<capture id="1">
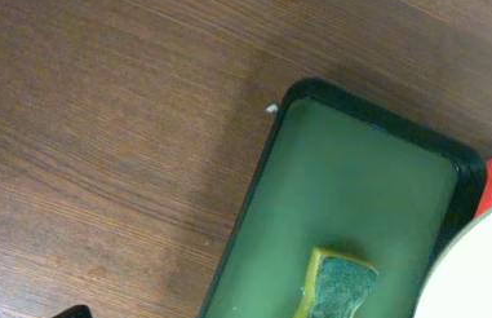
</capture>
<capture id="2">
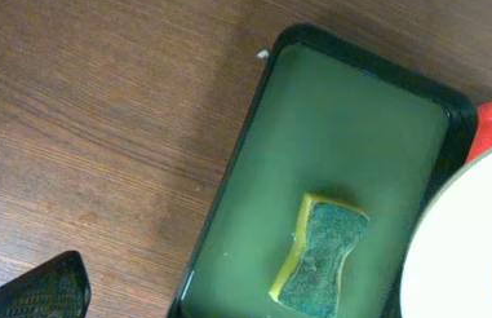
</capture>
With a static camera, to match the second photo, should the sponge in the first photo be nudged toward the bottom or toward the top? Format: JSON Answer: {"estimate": "toward the top"}
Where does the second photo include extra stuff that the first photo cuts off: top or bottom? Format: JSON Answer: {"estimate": "bottom"}
